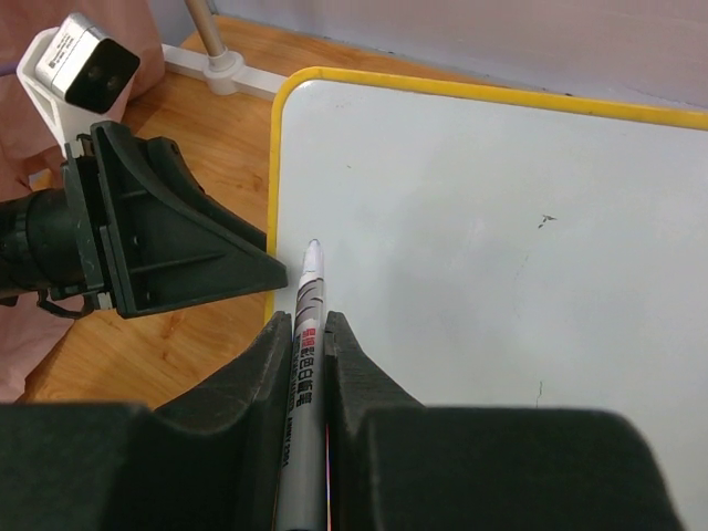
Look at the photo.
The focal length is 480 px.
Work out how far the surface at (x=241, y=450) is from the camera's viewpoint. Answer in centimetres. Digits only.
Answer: 6.1
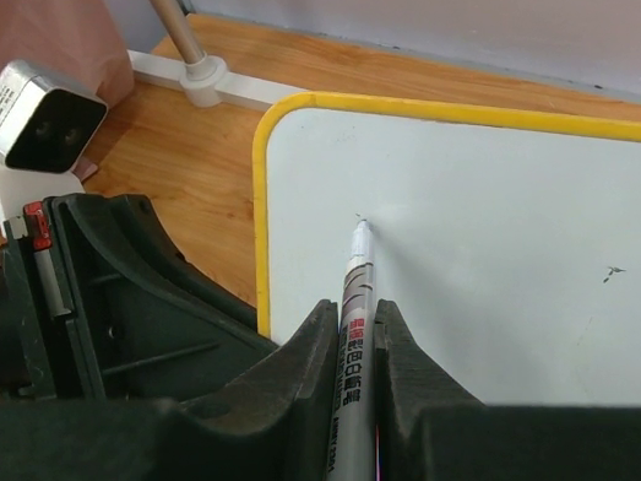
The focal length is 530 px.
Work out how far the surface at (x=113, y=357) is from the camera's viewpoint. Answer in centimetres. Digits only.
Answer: 22.5
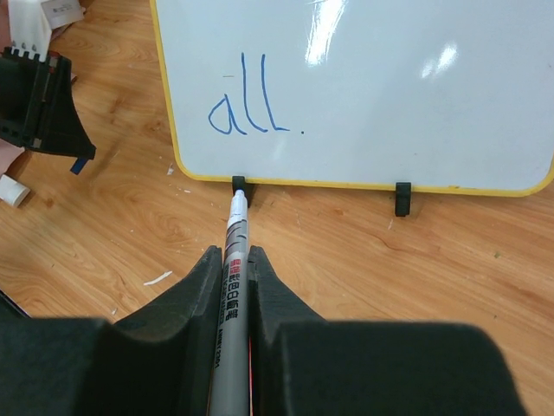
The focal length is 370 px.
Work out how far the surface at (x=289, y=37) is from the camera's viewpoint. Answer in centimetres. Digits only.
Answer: 31.6
